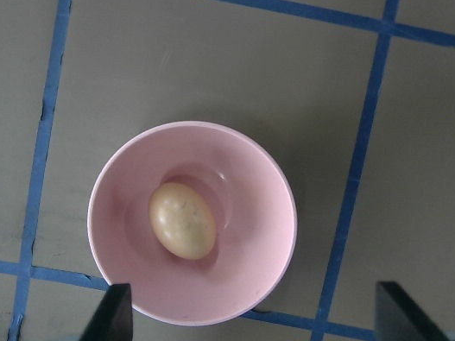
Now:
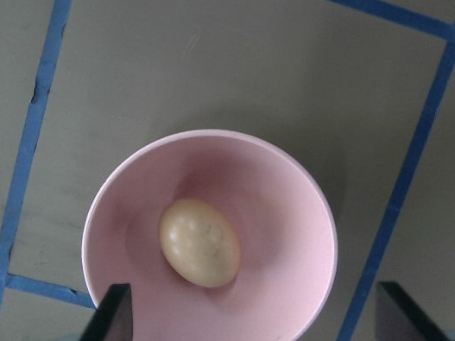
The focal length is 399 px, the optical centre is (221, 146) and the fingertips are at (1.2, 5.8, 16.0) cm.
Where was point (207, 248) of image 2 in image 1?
[188, 225]
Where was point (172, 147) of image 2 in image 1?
[152, 139]
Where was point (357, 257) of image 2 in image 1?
[328, 226]
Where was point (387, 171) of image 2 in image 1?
[343, 148]
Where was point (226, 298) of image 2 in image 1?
[212, 269]
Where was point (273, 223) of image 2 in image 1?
[245, 200]
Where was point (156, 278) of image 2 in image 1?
[153, 256]
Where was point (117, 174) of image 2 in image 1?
[108, 168]
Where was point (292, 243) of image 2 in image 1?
[263, 216]
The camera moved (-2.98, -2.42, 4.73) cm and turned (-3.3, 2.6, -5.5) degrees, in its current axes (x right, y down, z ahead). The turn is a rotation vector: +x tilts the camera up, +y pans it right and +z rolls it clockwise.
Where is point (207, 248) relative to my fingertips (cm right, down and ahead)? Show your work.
Same point in image 1: (188, 225)
Lens distortion: small
Without the rotation = (188, 225) rotated by (3.3, -2.6, 5.5) degrees = (164, 197)
Parallax in y = 197 - 248 = -51 px
Pixels from centre = 197 - 146 = 51 px
Depth = (focal length * move down - pixels from centre * move ahead) / parallax = (399 * (-2.42) - 51 * 4.73) / (-51) = (-965.58 - 241.23) / (-51) = -1206.81 / (-51) = 23.7 cm
Right of the camera = (x - centre x) * depth / focal length = (207 - 221) * 23.7 / 399 = -0.8 cm
Down from the camera = (y - centre y) * depth / focal length = (248 - 146) * 23.7 / 399 = 6.1 cm
Offset = (right, down, depth) - fingertips = (-0.8, 6.1, 23.7) - (1.2, 5.8, 16.0) = (-2.0, 0.3, 7.7) cm
Is that point where the fingertips would close? no
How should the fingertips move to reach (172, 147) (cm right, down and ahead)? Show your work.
Same point in image 1: (152, 139)
Lens distortion: small
Without the rotation = (152, 139) rotated by (3.3, -2.6, 5.5) degrees = (135, 108)
Parallax in y = 108 - 147 = -39 px
Pixels from centre = 108 - 146 = -38 px
Depth = (focal length * move down - pixels from centre * move ahead) / parallax = (399 * (-2.42) - (-38) * 4.73) / (-39) = (-965.58 - (-179.74)) / (-39) = -785.84 / (-39) = 20.1 cm
Right of the camera = (x - centre x) * depth / focal length = (172 - 221) * 20.1 / 399 = -2.5 cm
Down from the camera = (y - centre y) * depth / focal length = (147 - 146) * 20.1 / 399 = 0.1 cm
Offset = (right, down, depth) - fingertips = (-2.5, 0.1, 20.1) - (1.2, 5.8, 16.0) = (-3.7, -5.7, 4.1) cm
Is that point where the fingertips would close? no
